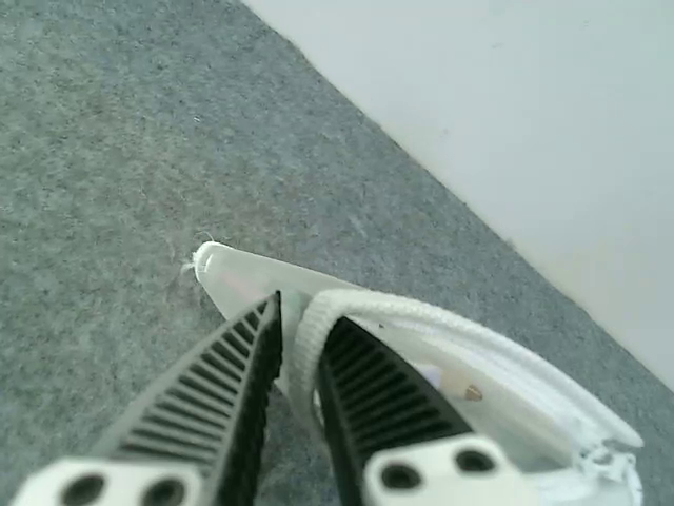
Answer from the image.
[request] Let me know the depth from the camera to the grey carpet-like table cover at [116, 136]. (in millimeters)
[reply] 305 millimeters.
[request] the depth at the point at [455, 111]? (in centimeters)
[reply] 43.1 centimeters.
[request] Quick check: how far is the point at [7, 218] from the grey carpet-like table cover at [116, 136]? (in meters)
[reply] 0.084 meters.
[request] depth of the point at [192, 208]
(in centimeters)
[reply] 31.2 centimeters.
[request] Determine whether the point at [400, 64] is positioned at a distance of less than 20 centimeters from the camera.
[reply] No.
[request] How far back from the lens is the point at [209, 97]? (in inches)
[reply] 14.1 inches.
